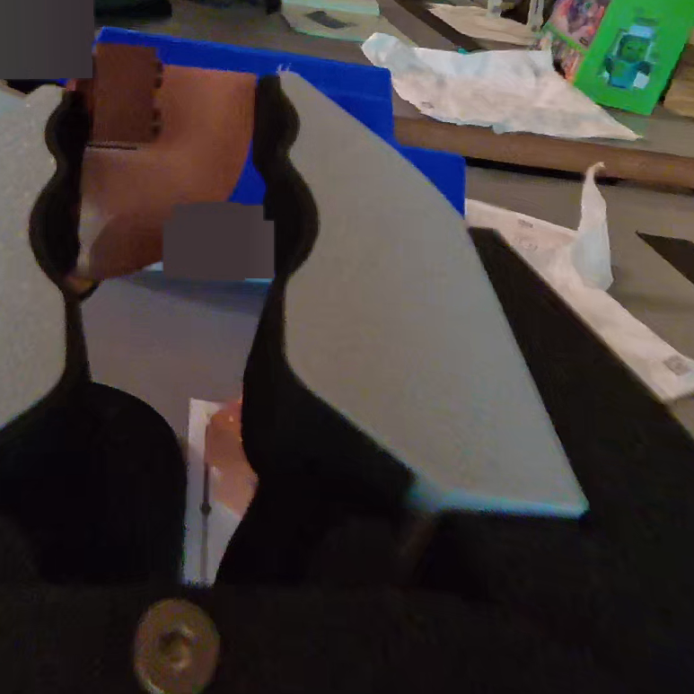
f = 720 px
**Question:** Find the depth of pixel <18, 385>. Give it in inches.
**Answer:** 2.8 inches.

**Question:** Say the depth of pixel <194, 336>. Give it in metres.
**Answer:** 0.412 metres.

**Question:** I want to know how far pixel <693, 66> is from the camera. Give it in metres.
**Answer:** 5.048 metres.

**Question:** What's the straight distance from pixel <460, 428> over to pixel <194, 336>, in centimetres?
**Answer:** 34.9 centimetres.

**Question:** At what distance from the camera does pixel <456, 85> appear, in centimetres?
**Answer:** 78.8 centimetres.

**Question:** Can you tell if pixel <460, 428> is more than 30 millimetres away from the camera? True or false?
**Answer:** True.

